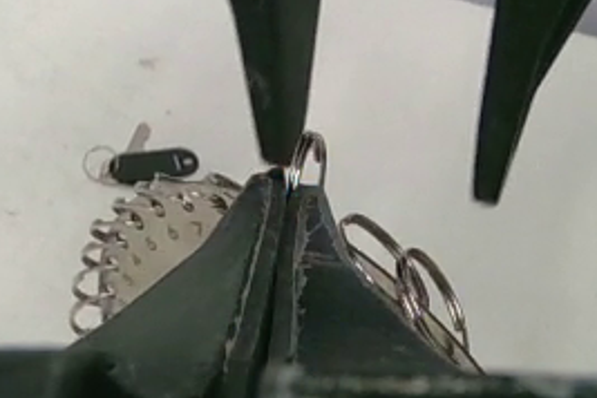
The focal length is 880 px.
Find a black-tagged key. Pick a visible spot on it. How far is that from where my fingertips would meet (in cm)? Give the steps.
Where the fingertips would meet: at (287, 200), depth ~ 14.9 cm
Black-tagged key: at (130, 168), depth ~ 47.1 cm
Forward = object depth - fingertip depth = 47.1 - 14.9 = 32.2 cm
Right of the fingertips ~ -9.5 cm
Down from the fingertips ~ 2.0 cm
Distance = sqrt(forward**2 + right**2 + down**2) = sqrt(32.2**2 + (-9.5)**2 + 2.0**2) = 33.6 cm
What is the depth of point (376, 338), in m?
0.082
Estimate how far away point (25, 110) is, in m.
0.506
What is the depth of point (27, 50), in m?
0.551
